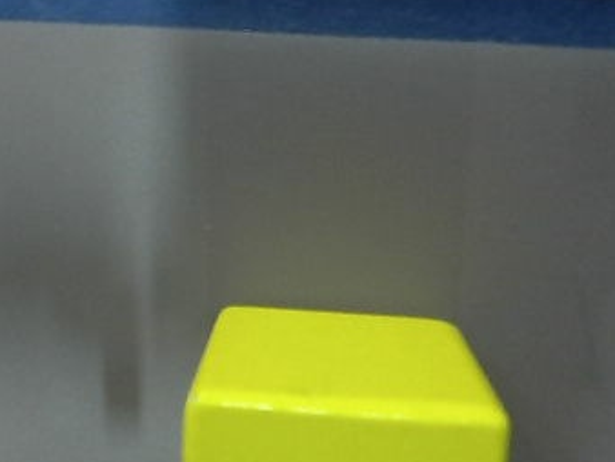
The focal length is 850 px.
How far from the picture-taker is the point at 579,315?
7.09 inches

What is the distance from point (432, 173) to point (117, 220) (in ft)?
0.215

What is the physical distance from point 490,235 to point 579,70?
0.121 feet

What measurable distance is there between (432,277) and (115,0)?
8.5cm

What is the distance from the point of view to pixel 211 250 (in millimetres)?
178

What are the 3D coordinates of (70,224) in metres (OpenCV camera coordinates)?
(-0.050, -0.001, 0.176)

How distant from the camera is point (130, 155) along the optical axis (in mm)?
173

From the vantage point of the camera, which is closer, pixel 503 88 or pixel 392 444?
pixel 392 444

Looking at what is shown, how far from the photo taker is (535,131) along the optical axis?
6.76 inches

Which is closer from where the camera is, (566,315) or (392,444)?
(392,444)

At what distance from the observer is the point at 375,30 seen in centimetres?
16.7

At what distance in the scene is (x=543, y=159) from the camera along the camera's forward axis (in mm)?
173

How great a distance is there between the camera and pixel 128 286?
0.589 feet

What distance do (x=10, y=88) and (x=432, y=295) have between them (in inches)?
3.80

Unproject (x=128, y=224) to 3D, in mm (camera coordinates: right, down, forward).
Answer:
(-37, -1, 176)

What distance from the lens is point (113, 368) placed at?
0.602 feet

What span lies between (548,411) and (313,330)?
58 mm

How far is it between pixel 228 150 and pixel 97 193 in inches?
1.14

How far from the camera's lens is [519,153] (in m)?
0.173

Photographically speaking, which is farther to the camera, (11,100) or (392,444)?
(11,100)

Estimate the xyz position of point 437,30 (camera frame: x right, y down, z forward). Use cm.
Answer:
(2.5, -3.9, 16.7)
